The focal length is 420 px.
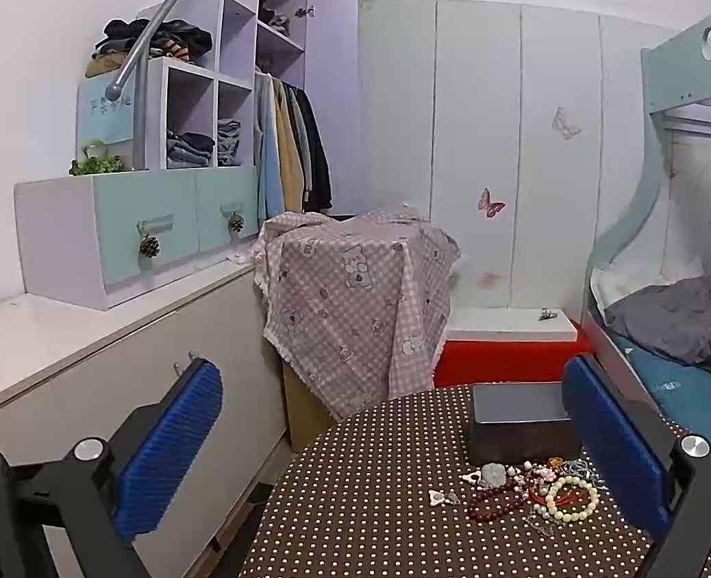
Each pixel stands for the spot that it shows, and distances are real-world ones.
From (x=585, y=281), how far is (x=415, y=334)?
3.610 ft

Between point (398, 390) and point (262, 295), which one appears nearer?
point (398, 390)

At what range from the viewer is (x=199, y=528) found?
0.979 metres

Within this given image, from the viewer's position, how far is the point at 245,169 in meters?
1.339

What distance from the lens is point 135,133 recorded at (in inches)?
35.27

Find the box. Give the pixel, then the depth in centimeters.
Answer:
(522, 423), 44.7 centimeters

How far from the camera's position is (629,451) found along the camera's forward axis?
7.1 centimetres

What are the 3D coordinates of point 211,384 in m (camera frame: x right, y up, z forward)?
(-0.040, -0.027, 0.112)

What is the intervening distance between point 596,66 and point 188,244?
1849mm

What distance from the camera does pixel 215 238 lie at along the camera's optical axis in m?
1.222

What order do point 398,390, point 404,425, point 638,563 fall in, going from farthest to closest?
point 398,390, point 404,425, point 638,563

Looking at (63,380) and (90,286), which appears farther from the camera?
(90,286)

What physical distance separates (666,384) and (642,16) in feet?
5.617

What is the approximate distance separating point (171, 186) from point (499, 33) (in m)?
1.559

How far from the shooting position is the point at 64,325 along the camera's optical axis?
730mm

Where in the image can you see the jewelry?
(535, 496)

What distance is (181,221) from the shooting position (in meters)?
1.052

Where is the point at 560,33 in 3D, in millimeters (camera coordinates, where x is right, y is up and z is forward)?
(933, 1160, 1520)

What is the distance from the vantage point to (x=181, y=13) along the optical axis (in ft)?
3.550

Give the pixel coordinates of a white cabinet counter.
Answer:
[11, 345]
